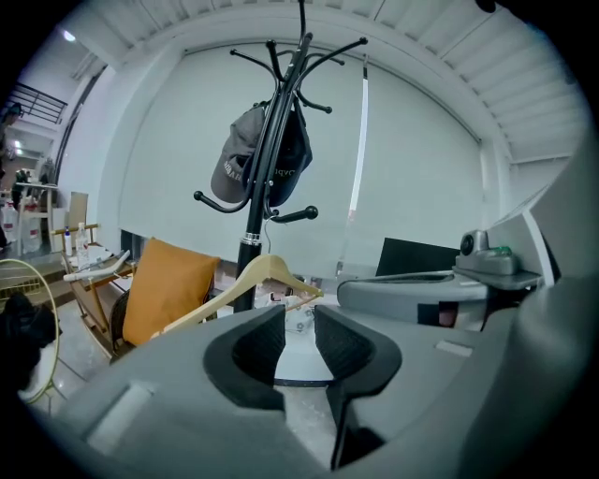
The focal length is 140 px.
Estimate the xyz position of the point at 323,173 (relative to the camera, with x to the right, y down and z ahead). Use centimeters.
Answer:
(13.0, -35.6, 72.8)

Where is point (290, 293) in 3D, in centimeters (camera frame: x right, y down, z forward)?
(-5.9, 36.6, 90.2)

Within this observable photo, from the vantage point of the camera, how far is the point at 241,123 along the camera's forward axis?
28.9 centimetres

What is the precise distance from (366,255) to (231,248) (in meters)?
0.772

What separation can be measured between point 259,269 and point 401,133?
122.6cm

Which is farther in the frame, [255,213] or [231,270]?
[231,270]

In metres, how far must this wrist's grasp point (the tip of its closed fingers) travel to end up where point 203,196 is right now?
0.299

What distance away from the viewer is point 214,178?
348 millimetres

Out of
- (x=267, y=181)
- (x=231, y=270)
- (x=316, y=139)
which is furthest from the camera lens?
(x=231, y=270)

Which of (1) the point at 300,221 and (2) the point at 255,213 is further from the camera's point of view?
(1) the point at 300,221

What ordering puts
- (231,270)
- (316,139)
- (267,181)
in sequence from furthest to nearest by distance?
(231,270) → (316,139) → (267,181)

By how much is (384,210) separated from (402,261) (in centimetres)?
41.5

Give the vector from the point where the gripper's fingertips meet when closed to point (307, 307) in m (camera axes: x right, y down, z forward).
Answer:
(0.037, 0.339, 0.646)

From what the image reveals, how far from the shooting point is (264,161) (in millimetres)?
270

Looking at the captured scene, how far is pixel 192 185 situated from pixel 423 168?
153.1 centimetres

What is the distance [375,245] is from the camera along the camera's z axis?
0.792 metres

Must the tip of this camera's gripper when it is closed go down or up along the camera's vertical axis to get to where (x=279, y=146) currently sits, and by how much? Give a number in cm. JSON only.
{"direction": "up", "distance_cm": 25.1}

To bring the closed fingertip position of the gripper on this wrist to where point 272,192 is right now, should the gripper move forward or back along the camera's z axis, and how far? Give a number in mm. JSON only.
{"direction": "forward", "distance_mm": 199}

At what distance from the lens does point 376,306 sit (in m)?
0.083

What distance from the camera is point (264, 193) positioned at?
0.905 feet

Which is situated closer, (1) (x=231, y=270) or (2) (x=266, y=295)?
(2) (x=266, y=295)

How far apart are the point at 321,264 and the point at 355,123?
89.6cm

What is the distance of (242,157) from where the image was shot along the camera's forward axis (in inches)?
11.59

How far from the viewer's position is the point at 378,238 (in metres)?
0.789

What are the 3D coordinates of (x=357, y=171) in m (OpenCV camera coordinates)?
(0.339, -0.388, 0.741)

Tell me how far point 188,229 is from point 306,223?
26.86 inches

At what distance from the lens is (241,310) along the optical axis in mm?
303
